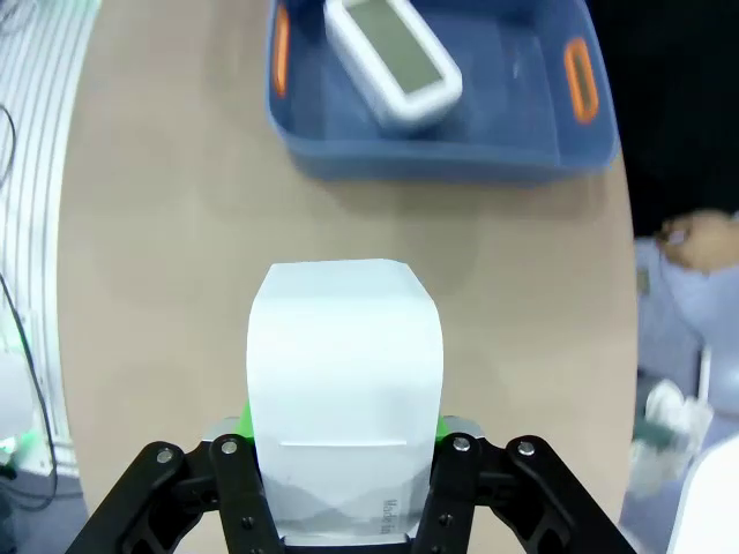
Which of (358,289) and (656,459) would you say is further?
(656,459)

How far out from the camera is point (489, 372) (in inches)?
14.31

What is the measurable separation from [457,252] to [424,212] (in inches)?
1.80

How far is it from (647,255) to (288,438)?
161.8cm

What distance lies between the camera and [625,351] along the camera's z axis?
0.379 m

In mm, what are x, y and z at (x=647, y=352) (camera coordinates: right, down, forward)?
(1023, 249, 1296)

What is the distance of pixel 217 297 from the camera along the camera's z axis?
1.133ft

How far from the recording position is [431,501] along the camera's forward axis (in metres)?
0.083

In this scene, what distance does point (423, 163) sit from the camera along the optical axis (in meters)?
0.299

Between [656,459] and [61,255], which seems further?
[656,459]

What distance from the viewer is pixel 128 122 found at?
34.3 centimetres

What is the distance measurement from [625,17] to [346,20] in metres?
0.335

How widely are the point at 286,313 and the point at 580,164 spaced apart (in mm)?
278

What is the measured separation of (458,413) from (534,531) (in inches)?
11.00

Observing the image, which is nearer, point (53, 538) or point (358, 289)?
point (358, 289)

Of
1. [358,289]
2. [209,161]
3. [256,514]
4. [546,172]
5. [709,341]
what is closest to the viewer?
[256,514]

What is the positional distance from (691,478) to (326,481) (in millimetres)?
590

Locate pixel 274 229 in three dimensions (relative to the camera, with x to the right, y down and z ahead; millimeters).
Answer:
(-83, -48, 352)

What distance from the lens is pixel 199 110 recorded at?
13.77 inches

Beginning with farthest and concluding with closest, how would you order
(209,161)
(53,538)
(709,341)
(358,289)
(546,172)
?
(709,341), (53,538), (209,161), (546,172), (358,289)

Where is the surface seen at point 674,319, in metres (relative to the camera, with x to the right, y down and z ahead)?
(1.184, 0.132, 1.320)

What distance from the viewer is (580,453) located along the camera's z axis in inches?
14.56

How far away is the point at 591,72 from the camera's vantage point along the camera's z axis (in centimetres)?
30.3
